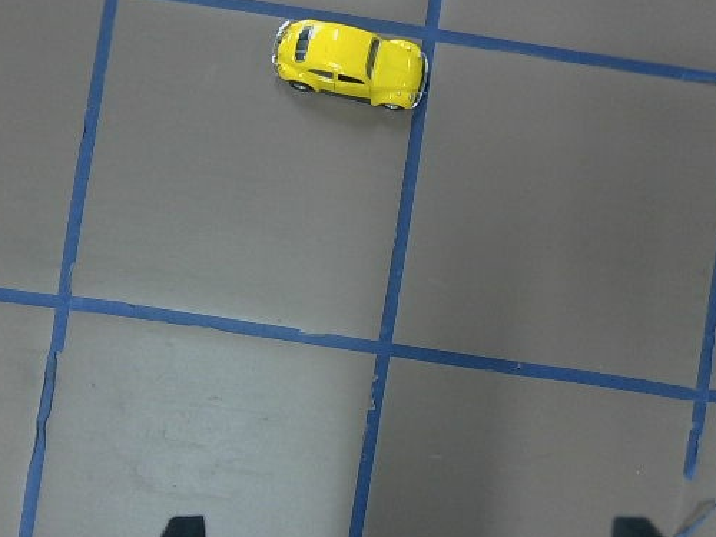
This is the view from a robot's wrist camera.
### Find the distance between the spot at pixel 615,122 and the camera. (Unit: meters) Answer in a sentence.
The range from the camera to the spot at pixel 615,122 is 0.509 metres.

### need distance the spot at pixel 352,25 to the spot at pixel 345,79
(Unit: meters) Answer in a sentence.
The spot at pixel 352,25 and the spot at pixel 345,79 are 0.062 metres apart.

### How far away does the spot at pixel 345,79 sit from the point where this was shot, in meters? Answer in a sentence.
The camera sees the spot at pixel 345,79 at a depth of 0.473 metres.

### What's the range from the camera to the spot at pixel 534,244, in meters? Answer in a sentence.
The z-distance from the camera to the spot at pixel 534,244 is 0.502 metres.

### I want to know how far the spot at pixel 285,474 is from the spot at pixel 615,122. (Unit: meters) Answer in a sentence.
The direct distance between the spot at pixel 285,474 and the spot at pixel 615,122 works out to 0.363 metres.

